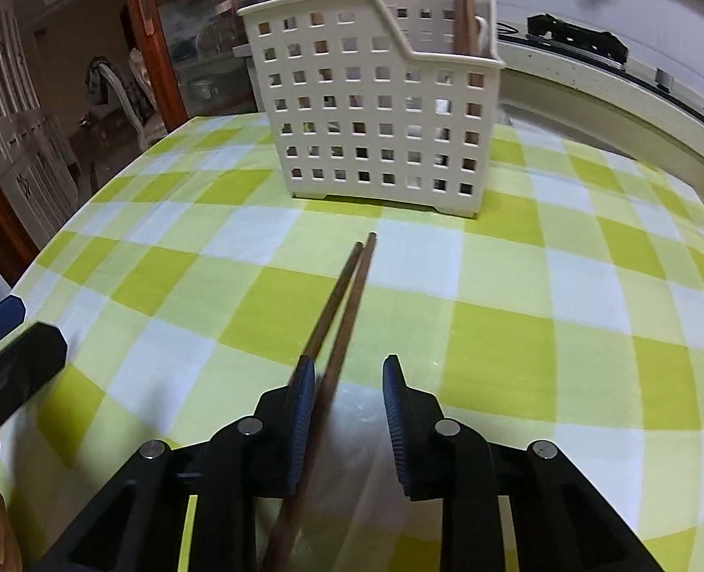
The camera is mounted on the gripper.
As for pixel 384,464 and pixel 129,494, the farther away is pixel 384,464.
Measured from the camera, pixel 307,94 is 17.1 cm away.
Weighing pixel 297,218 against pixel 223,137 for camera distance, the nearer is pixel 297,218.
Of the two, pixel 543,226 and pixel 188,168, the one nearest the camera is pixel 543,226.
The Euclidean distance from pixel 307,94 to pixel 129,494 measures 20.7 cm.
